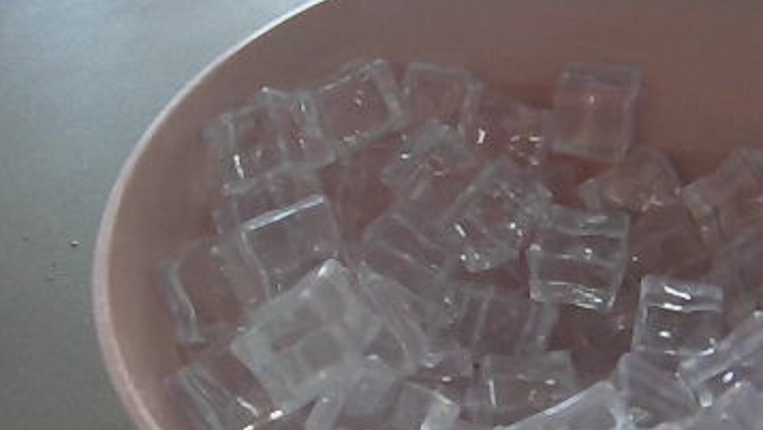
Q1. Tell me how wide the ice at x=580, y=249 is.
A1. 26 mm

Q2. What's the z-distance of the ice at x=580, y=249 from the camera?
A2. 265 mm

